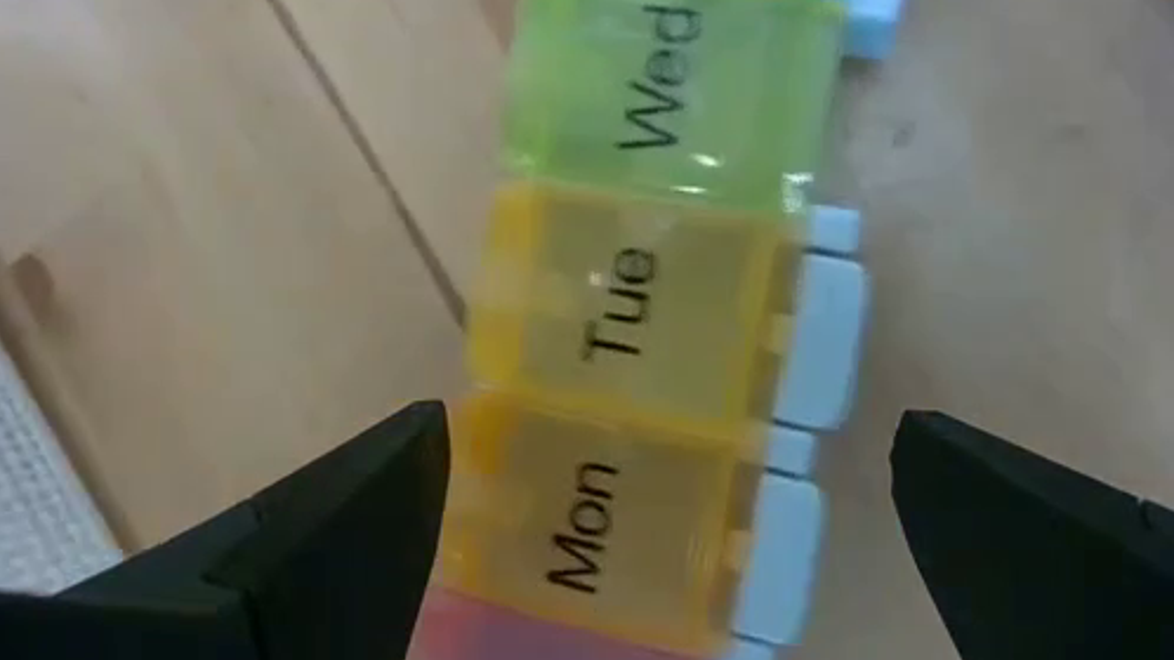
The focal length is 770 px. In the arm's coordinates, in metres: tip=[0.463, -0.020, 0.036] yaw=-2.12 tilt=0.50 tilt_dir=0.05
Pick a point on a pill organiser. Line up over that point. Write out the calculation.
Pill organiser: at (651, 342)
Spot straight below the gripper: (671, 435)
Gap right in the image: about -0.001 m
Gap up in the image: about 0.013 m
Image right, in the arm's axes = (cos(yaw), sin(yaw)) = (cos(-2.12), sin(-2.12)) = (-0.522, -0.853)
Image up, in the arm's axes = (-sin(yaw), cos(yaw)) = (0.853, -0.522)
Move = gap right * image right + gap up * image up = -0.001 * (-0.522, -0.853) + 0.013 * (0.853, -0.522) = (0.012, -0.006) m
Goal = tip + move = (0.463, -0.020) + (0.012, -0.006) = (0.475, -0.026) m
Length of the move = sqrt(0.012^2 + (-0.006)^2) = 0.013 m
Already lined up (within 0.02 m)? 0.013 < 0.02, so yes
